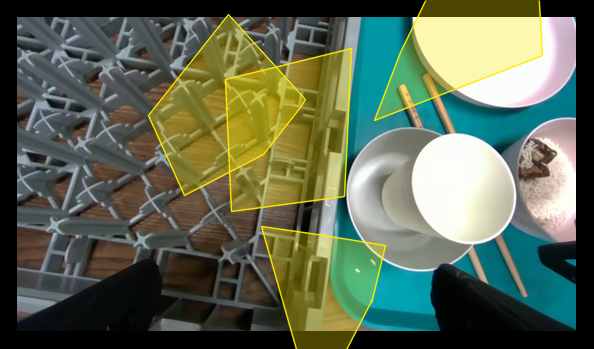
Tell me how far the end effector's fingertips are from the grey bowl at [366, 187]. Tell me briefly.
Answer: roughly 7.8 inches
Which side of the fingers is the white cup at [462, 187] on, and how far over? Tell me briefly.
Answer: 4.7 inches right to line up with the white cup at [462, 187].
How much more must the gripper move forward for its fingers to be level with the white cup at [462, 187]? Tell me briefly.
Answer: 4.2 inches.
